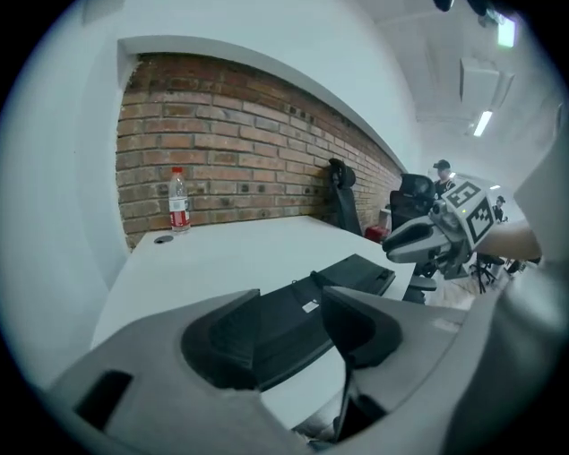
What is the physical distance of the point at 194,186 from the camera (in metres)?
0.448

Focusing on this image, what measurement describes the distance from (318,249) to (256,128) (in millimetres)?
551

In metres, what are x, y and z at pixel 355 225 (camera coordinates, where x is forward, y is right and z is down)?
(0.810, 0.454, -0.013)

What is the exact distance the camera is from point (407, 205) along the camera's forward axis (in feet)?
2.955

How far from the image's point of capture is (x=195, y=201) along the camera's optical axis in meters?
0.466

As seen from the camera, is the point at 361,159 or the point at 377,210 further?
the point at 377,210

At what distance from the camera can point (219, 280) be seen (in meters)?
0.249

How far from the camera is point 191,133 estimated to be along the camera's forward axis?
0.374m

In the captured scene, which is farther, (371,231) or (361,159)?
(371,231)

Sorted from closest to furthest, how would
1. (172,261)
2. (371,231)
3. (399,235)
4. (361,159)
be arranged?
(399,235) → (172,261) → (361,159) → (371,231)

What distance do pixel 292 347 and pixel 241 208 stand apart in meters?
0.545

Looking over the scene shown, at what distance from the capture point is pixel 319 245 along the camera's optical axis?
437mm

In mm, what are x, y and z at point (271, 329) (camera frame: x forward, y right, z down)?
(151, -17, 131)

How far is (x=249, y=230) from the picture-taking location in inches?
20.10

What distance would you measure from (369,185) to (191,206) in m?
1.481

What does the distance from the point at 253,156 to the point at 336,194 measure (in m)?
0.403

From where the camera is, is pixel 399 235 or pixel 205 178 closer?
pixel 399 235

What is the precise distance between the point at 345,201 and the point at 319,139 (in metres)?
0.396

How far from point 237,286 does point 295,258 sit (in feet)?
0.551

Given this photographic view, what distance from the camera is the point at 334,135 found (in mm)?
751

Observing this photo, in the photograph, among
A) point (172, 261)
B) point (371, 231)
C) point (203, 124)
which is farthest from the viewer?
point (371, 231)

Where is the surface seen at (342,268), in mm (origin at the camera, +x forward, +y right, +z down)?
(284, 131, 92)

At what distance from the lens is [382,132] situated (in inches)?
32.95
